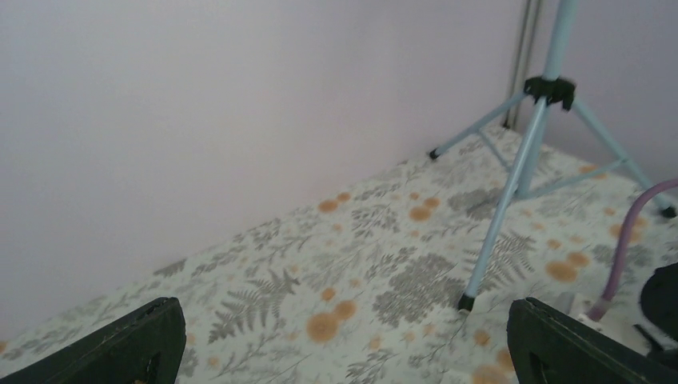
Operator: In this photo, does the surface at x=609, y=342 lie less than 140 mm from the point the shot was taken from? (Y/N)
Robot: Y
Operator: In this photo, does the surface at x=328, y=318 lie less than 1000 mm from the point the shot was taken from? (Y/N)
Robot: Y
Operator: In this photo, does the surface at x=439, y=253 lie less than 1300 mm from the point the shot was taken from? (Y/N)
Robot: Y
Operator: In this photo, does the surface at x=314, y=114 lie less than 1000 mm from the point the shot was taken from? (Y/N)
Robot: Y
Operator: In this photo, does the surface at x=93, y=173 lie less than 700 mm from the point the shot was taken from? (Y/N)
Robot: Y
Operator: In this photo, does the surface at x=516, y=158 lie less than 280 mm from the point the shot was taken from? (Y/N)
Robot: N
